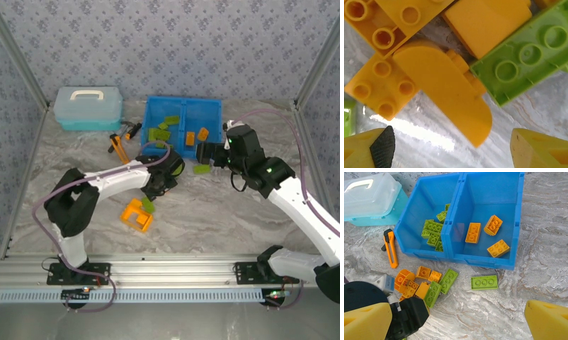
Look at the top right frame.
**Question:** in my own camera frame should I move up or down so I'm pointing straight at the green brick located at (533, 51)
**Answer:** Up

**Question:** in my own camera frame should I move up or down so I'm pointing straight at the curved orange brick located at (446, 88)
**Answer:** Up

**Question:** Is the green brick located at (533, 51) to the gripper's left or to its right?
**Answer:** Right

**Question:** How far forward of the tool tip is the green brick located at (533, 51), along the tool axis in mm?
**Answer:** 34 mm

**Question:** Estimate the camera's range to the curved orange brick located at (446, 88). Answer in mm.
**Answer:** 88 mm

